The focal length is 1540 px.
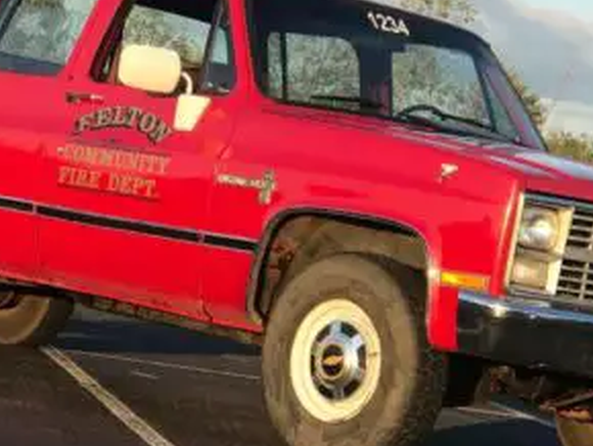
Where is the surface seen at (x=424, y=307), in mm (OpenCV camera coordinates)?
(512, 341, 6235)

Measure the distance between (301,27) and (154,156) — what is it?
981 millimetres

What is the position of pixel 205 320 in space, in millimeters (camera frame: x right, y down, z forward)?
(-417, 445, 7061)

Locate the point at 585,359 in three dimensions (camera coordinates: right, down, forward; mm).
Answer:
(1130, 532, 6109)

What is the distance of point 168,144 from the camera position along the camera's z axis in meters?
7.01

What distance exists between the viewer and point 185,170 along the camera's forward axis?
692 centimetres

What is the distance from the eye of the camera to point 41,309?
30.7ft

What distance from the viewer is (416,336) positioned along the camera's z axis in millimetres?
6159

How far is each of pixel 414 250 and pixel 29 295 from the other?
3.54m

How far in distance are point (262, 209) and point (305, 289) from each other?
0.41m

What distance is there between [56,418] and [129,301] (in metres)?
0.70

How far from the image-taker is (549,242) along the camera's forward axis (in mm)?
6122

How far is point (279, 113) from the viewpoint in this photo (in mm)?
6819

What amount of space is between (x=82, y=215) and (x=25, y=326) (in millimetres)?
2353

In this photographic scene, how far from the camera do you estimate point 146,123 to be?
711 centimetres

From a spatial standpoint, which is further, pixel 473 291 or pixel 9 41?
pixel 9 41

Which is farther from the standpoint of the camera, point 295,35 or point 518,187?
point 295,35

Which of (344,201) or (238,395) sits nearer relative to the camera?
(344,201)

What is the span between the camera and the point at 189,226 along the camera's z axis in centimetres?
687

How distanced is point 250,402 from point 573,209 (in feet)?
8.77

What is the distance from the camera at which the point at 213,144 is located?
687 centimetres
